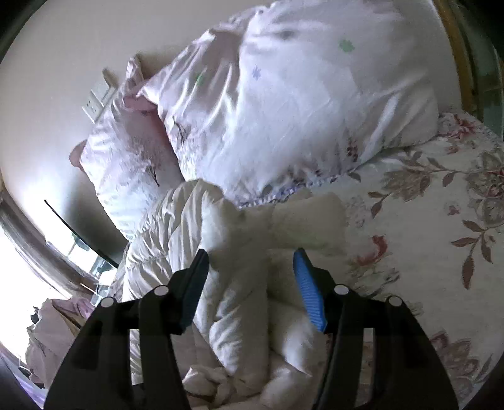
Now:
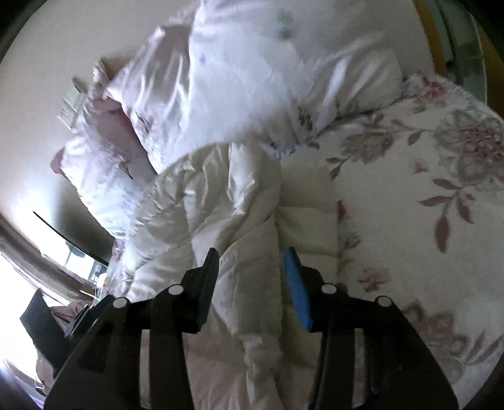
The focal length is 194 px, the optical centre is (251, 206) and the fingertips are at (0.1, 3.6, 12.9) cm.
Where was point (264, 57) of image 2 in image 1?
[323, 82]
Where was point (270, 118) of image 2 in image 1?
[320, 146]
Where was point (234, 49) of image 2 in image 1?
[293, 68]
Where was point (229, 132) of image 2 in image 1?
[276, 155]
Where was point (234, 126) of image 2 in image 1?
[282, 150]
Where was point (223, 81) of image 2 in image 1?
[278, 100]
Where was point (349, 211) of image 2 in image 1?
[389, 247]
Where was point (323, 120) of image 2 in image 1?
[368, 153]
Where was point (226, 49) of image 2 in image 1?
[283, 66]
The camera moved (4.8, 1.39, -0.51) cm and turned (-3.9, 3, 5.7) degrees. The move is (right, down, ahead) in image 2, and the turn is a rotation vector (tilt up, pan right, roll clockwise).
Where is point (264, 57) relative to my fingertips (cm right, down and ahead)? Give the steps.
In image 1: (323, 82)
Lens distortion: too large to triangulate
Estimated depth ≈ 19.3 cm
Right of the camera ≈ 1.6 cm
Down from the camera ≈ -18.9 cm
Offset = (right, down, depth) − fingertips = (1.6, -18.9, 19.3) − (0.1, 3.6, 12.9) = (1.5, -22.5, 6.4) cm
Would closing now pinch that exact spot? no
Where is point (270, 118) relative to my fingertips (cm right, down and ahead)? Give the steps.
In image 1: (320, 146)
Lens distortion: too large to triangulate
Estimated depth ≈ 25.4 cm
Right of the camera ≈ 2.6 cm
Down from the camera ≈ -12.4 cm
Offset = (right, down, depth) − fingertips = (2.6, -12.4, 25.4) − (0.1, 3.6, 12.9) = (2.5, -16.0, 12.5) cm
Would closing now pinch that exact spot? no
